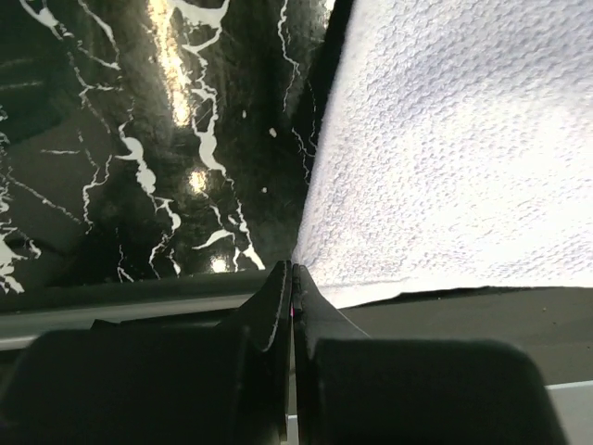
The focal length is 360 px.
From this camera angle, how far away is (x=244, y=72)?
5.92 inches

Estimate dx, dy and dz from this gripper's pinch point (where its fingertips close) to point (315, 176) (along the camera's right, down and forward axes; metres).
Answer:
(0.010, -0.042, 0.021)

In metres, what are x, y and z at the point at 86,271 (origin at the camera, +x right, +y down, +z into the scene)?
(-0.119, 0.025, 0.201)

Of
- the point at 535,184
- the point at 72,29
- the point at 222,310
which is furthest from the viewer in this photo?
the point at 222,310

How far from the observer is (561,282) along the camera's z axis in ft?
0.694

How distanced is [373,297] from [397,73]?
0.122 m

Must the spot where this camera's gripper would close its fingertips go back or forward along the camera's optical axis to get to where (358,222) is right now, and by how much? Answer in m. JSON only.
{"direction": "forward", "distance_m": 0.033}

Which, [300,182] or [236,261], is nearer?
[300,182]

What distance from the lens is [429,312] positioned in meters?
0.246

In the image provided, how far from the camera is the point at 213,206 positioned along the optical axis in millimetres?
185

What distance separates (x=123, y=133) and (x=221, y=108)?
0.046 m

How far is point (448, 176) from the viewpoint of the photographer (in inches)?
6.90

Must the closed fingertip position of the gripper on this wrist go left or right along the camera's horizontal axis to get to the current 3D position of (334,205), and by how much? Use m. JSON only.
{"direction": "right", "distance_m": 0.019}

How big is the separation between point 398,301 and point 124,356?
224 mm

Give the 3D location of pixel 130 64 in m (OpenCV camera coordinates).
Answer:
(-0.068, -0.065, 0.145)

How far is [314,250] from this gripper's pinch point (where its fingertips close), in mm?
34

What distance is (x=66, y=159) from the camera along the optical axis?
16.5 cm

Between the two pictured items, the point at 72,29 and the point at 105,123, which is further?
the point at 105,123

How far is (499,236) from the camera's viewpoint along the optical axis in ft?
0.645

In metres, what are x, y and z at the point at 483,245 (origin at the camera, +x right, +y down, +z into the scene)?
(0.103, 0.011, 0.199)

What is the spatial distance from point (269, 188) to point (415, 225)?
7.9 cm

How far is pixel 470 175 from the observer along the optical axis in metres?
0.176

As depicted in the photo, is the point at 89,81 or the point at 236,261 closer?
the point at 89,81

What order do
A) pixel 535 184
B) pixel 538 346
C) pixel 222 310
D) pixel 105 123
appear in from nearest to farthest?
pixel 105 123
pixel 535 184
pixel 222 310
pixel 538 346

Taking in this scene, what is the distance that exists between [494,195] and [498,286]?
71 mm

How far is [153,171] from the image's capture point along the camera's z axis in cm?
17.1

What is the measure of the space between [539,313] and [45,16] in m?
0.327
